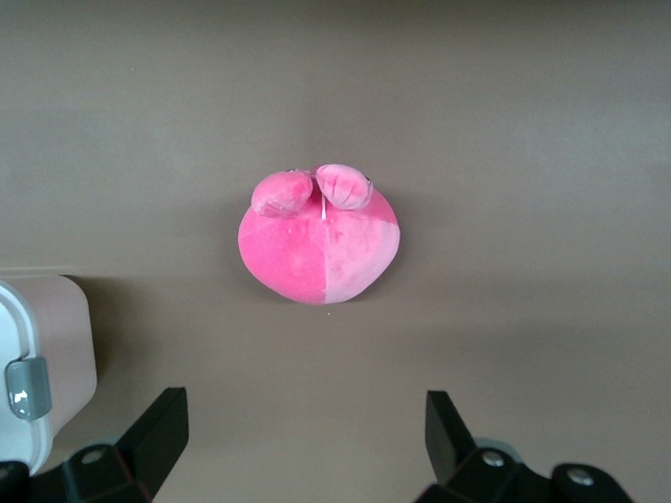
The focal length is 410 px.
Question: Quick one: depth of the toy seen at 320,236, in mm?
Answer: 407 millimeters.

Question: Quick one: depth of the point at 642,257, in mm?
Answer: 552 millimeters.

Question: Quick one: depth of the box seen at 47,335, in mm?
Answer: 451 millimeters.

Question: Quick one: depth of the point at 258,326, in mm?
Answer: 572 millimeters.

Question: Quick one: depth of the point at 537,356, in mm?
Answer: 573 millimeters.

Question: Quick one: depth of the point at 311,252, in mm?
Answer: 415 millimeters.

